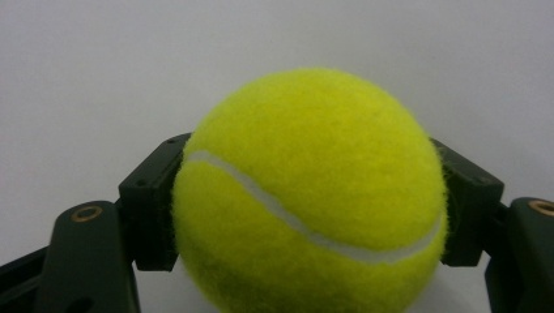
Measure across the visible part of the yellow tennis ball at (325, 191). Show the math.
Real size ~ 6.5 cm
Endpoints: (174, 191), (444, 191)
Size in the image = 444 - 174 = 270 px
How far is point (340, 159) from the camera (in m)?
0.058
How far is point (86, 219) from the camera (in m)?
0.067
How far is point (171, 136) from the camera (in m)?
0.126
